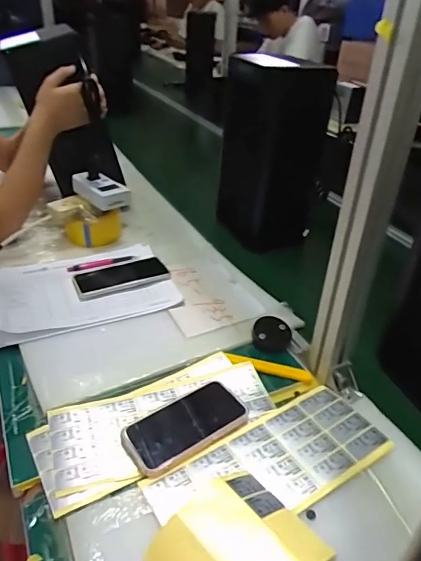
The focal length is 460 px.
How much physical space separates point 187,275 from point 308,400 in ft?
1.118

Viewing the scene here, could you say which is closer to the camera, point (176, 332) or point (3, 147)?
point (176, 332)

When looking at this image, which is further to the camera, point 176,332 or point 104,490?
point 176,332

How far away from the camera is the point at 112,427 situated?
0.562 m

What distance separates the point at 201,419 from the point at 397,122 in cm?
39.4

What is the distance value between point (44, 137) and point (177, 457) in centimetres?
73.3

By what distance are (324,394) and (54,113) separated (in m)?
0.732

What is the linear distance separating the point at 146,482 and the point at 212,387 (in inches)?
6.10

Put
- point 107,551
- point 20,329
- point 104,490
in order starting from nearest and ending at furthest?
point 107,551 → point 104,490 → point 20,329

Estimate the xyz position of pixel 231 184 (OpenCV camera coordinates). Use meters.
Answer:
(0.056, -0.250, 1.191)

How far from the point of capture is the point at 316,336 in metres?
0.646

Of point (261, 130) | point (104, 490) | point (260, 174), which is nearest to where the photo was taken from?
point (104, 490)

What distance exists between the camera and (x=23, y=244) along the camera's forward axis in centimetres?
94.4

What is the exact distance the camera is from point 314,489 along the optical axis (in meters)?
0.496

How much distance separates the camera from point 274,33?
2.617 metres

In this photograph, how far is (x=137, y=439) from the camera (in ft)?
1.780

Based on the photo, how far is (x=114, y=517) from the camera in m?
0.469

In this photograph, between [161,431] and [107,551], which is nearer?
[107,551]

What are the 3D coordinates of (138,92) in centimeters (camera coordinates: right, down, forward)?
(-37.2, -97.2, 238.0)

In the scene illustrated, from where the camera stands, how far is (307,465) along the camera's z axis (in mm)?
521

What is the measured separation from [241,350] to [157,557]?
312 mm

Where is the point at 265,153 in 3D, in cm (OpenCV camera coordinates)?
(13.0, -30.0, 108.8)

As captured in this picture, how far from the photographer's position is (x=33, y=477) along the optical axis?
1.665 feet
